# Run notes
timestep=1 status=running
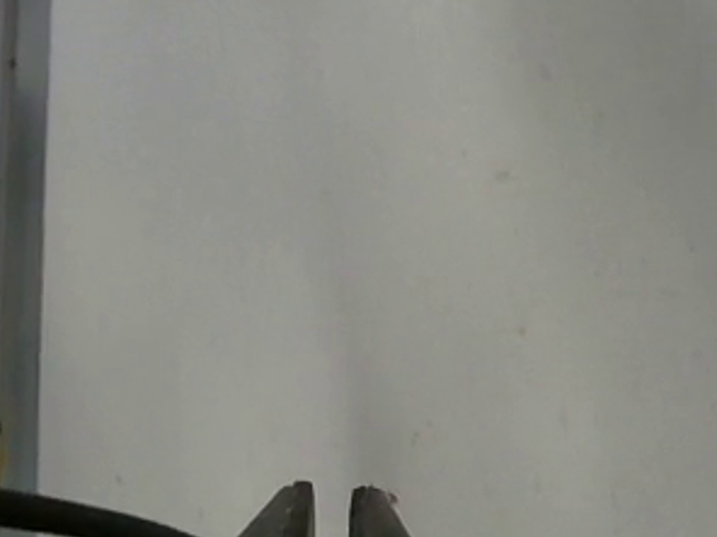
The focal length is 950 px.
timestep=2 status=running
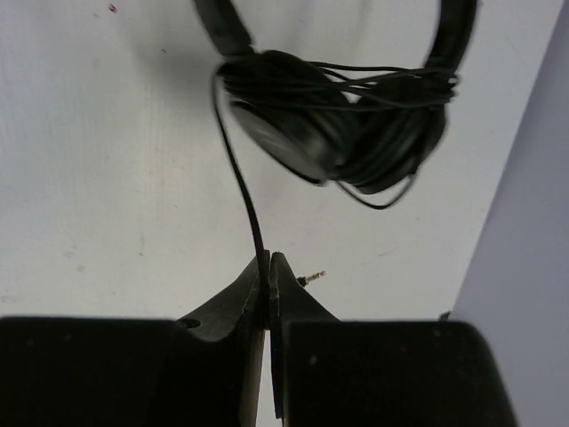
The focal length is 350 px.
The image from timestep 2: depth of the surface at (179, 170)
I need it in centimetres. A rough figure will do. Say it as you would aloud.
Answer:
Thirty centimetres
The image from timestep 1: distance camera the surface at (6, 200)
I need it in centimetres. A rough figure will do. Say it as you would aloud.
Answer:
Forty-six centimetres
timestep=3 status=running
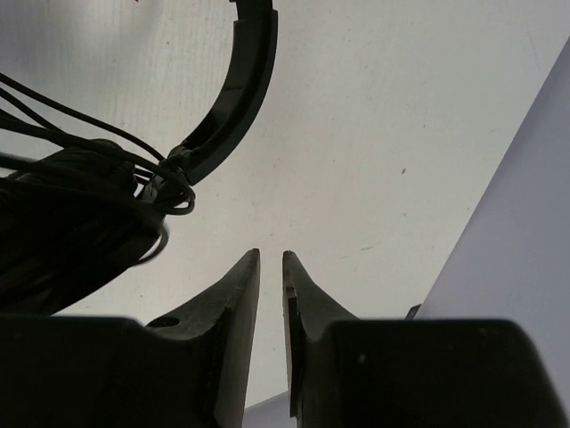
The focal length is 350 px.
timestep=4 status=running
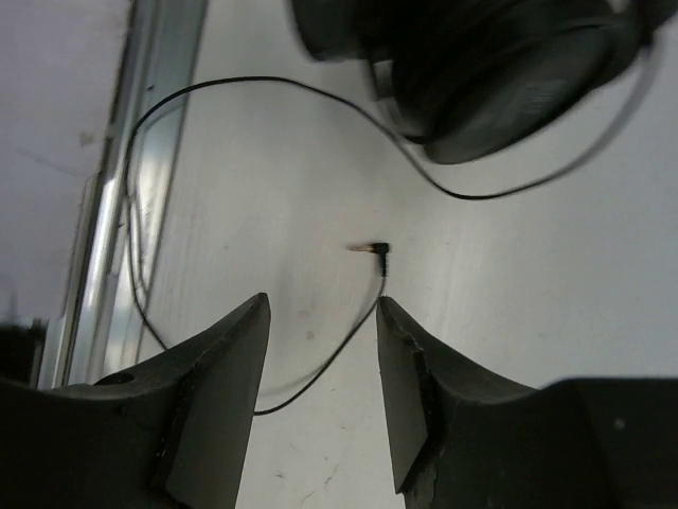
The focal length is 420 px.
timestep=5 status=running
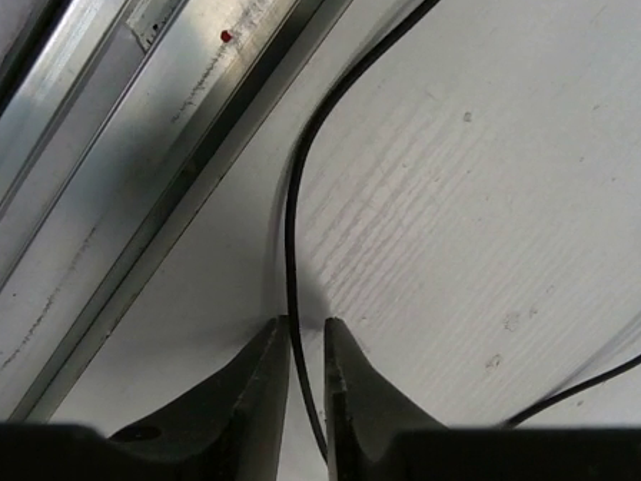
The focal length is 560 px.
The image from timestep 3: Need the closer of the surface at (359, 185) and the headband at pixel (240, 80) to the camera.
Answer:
The headband at pixel (240, 80)
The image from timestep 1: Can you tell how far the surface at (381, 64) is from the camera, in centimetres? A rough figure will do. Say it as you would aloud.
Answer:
Forty-two centimetres
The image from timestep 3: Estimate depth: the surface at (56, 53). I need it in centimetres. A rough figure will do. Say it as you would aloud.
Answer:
Twenty centimetres
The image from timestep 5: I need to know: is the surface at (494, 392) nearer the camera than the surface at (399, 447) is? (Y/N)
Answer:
N
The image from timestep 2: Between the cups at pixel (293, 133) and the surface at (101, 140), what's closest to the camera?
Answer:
The cups at pixel (293, 133)
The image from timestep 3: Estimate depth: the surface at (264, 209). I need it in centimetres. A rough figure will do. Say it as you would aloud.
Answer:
Thirty-four centimetres
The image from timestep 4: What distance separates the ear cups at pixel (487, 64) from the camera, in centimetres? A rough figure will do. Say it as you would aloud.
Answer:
Twelve centimetres
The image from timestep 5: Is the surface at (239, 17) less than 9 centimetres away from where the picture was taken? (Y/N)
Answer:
N
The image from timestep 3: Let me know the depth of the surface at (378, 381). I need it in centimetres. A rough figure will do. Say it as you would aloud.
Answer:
Three centimetres
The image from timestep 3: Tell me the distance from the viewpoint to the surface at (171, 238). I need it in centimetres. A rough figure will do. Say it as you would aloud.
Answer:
Thirty centimetres
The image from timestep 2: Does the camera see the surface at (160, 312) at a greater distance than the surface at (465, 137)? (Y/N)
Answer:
N
